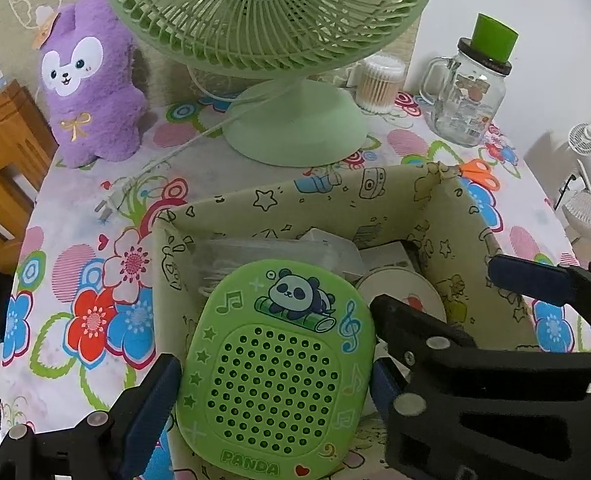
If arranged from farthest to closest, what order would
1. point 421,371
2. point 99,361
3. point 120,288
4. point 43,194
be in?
1. point 43,194
2. point 120,288
3. point 99,361
4. point 421,371

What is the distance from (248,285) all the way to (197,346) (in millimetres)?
32

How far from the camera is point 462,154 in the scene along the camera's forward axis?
348mm

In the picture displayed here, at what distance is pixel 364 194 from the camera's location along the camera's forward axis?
180 millimetres

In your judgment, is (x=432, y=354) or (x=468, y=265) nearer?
(x=432, y=354)

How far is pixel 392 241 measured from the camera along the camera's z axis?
23.6cm

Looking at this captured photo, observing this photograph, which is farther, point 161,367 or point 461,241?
point 461,241

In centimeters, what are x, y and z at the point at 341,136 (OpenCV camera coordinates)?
(5.3, -11.7, 32.3)

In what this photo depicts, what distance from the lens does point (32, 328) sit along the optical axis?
7.95 inches

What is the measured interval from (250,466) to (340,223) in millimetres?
152

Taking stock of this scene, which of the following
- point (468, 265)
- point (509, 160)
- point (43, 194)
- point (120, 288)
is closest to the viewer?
point (468, 265)

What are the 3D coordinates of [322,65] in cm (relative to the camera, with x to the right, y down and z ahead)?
(2.3, -13.9, 20.9)

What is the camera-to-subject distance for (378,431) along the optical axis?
0.139 m

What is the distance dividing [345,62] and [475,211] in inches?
5.76

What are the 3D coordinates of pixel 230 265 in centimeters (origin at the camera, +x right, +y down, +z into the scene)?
(-4.3, 1.7, 19.7)

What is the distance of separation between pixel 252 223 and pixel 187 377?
9.6cm

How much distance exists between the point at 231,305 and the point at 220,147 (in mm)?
258

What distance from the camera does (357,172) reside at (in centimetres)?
17.3

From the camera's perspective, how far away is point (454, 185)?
18.1 centimetres

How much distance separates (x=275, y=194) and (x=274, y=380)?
0.100 metres

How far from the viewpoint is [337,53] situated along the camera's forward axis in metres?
0.197

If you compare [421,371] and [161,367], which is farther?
[161,367]

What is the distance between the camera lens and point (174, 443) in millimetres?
95
